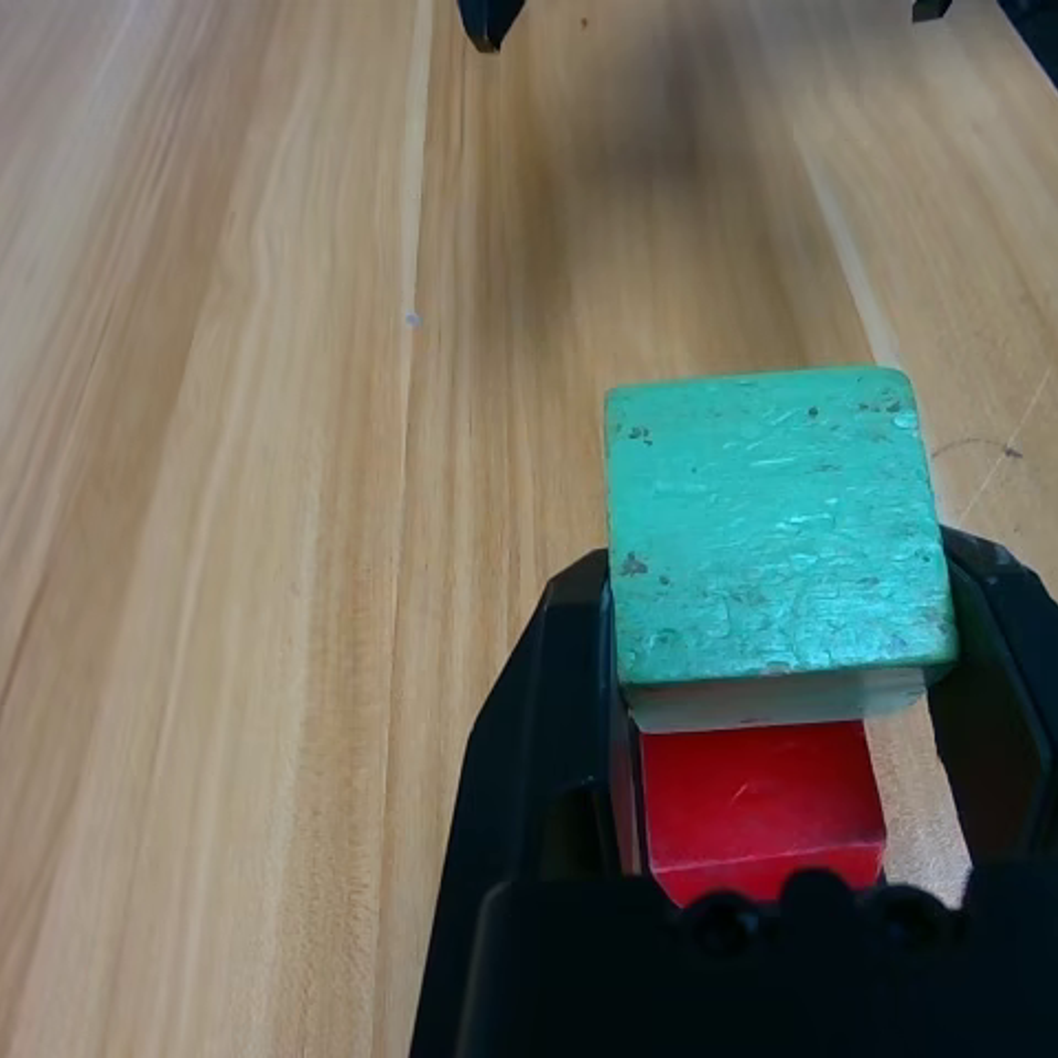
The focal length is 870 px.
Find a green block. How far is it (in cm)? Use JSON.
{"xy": [776, 563], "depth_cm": 10.5}
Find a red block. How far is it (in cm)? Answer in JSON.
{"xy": [748, 805], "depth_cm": 14.7}
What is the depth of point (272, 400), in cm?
27.9
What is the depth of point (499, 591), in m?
0.226
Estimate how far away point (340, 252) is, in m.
0.315
